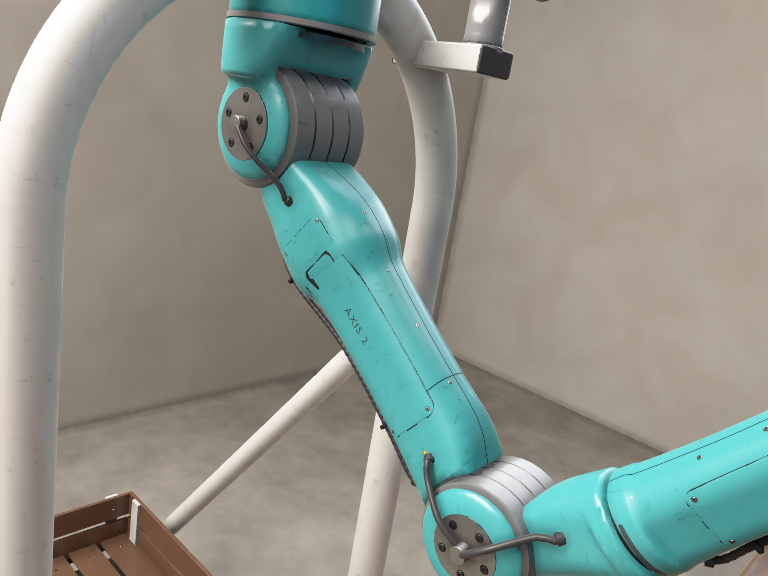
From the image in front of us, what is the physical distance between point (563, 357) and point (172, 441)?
6.268 ft

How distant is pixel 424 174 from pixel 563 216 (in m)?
2.554

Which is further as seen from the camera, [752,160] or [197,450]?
[752,160]

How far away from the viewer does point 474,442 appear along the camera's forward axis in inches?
23.02

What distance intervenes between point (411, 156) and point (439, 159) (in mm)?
2501

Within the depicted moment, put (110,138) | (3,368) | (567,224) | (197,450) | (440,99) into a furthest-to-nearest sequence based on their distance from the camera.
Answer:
(567,224), (197,450), (110,138), (440,99), (3,368)

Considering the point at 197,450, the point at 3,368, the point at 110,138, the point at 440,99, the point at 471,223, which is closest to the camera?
the point at 3,368

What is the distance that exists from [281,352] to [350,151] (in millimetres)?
2461

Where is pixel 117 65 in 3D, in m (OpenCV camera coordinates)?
(-0.868, -0.725, 2.186)

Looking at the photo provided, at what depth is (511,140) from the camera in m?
3.462

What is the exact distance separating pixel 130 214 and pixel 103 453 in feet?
2.745

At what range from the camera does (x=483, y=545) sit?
1.783 ft

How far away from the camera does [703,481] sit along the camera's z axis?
0.448 meters

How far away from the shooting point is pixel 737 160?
8.988 ft

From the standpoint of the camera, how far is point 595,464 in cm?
282.8

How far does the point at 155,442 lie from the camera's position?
244.2 cm

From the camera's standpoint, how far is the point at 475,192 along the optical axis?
3.643m

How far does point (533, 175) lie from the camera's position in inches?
133.49

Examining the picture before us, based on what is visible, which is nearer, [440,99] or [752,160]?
[440,99]

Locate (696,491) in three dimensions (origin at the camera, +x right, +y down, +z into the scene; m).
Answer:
(0.209, 0.136, 0.450)

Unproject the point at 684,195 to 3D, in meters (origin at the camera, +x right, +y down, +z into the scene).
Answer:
(1.296, -0.399, 2.894)

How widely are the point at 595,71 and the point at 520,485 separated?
2.940m

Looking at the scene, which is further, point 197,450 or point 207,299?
point 207,299
